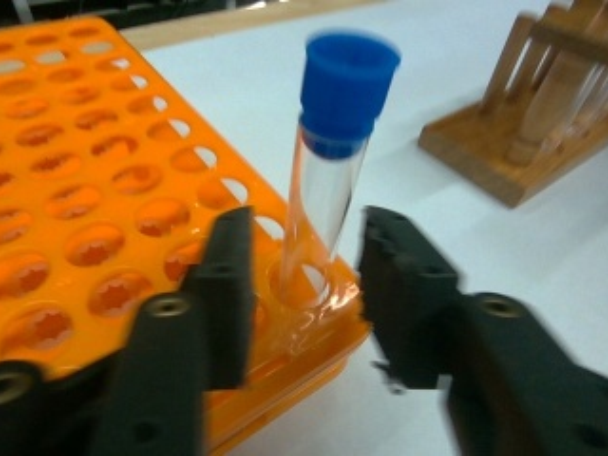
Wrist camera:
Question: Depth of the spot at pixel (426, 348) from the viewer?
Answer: The camera sees the spot at pixel (426, 348) at a depth of 7.9 cm.

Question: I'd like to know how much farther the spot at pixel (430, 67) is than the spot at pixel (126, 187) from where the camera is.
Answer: The spot at pixel (430, 67) is farther from the camera than the spot at pixel (126, 187) by 19.6 cm.

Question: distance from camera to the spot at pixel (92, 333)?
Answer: The camera sees the spot at pixel (92, 333) at a depth of 10.2 cm.

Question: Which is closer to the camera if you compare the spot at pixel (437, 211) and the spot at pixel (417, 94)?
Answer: Checking the spot at pixel (437, 211) against the spot at pixel (417, 94), the one with less depth is the spot at pixel (437, 211).

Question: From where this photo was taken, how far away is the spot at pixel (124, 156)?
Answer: The image puts the spot at pixel (124, 156) at a depth of 15.2 cm.

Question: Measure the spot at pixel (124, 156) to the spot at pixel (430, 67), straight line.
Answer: Measured in 3D, the distance from the spot at pixel (124, 156) to the spot at pixel (430, 67) is 27.1 cm.

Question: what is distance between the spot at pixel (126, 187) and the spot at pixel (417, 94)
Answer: In the real scene, the spot at pixel (126, 187) and the spot at pixel (417, 94) are separated by 23.2 cm, point to point.

